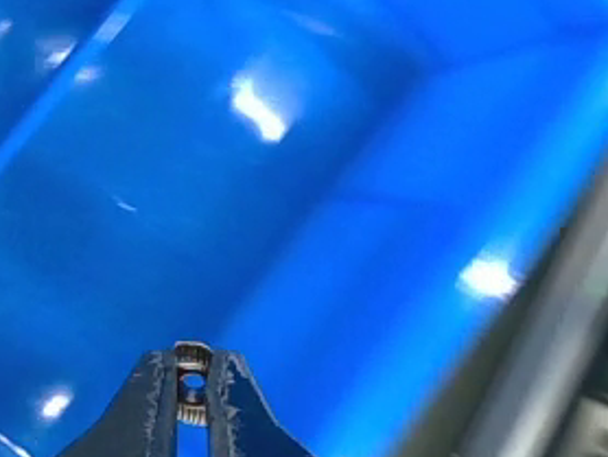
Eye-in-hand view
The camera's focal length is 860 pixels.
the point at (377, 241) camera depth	21.1 centimetres
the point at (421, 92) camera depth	25.3 centimetres
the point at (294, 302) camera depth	22.1 centimetres
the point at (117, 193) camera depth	22.7 centimetres
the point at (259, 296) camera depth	23.8 centimetres
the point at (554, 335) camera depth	28.5 centimetres
